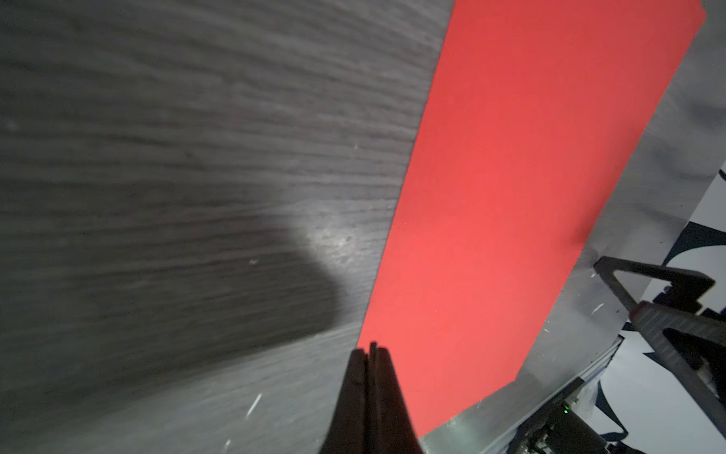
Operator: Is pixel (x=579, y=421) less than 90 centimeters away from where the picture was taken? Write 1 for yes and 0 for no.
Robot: 1
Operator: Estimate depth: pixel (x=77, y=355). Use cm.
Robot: Approx. 6.4 centimeters
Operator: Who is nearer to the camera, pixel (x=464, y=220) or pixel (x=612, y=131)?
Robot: Pixel (x=464, y=220)
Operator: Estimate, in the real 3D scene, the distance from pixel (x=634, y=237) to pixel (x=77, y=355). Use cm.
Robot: Approx. 44.1 centimeters
